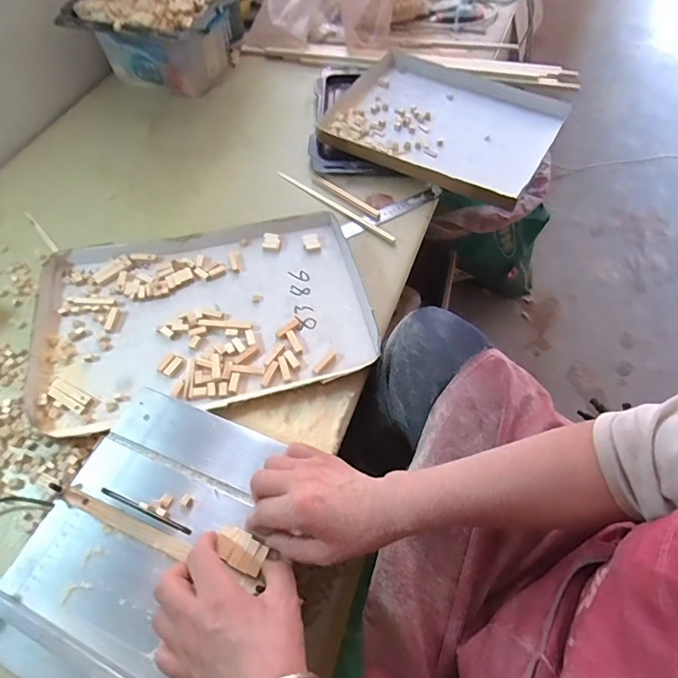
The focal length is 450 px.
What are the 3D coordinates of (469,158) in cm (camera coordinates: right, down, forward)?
(24.4, -33.6, 83.8)

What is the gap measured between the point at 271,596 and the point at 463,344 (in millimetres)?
322

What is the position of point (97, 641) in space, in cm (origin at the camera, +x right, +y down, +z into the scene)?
(-20.6, 25.8, 38.4)

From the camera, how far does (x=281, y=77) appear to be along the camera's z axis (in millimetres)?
1022

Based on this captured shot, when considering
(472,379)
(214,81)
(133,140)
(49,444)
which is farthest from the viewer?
(214,81)

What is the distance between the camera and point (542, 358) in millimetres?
1368

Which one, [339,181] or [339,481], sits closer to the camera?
[339,481]

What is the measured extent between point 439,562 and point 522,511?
0.135 m

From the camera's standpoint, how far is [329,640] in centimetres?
69.1

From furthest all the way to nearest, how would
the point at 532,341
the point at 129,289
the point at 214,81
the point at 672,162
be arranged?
1. the point at 672,162
2. the point at 532,341
3. the point at 214,81
4. the point at 129,289

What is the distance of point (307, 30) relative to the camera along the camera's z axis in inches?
41.49

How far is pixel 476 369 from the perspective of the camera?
0.502 meters

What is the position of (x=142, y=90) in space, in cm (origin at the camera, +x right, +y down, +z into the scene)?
(-43.2, -54.7, 98.9)

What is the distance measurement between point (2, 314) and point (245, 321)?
373 millimetres

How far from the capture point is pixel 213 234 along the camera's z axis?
0.767 meters

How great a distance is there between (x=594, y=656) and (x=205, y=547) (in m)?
0.293

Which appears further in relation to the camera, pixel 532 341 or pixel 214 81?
pixel 532 341

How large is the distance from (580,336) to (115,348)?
1.339m

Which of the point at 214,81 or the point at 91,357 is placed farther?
the point at 214,81

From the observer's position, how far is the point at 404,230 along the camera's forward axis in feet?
2.460

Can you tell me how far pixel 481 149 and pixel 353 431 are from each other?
1.887 ft

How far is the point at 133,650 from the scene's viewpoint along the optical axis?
1.254 ft

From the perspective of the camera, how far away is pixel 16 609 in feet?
1.281
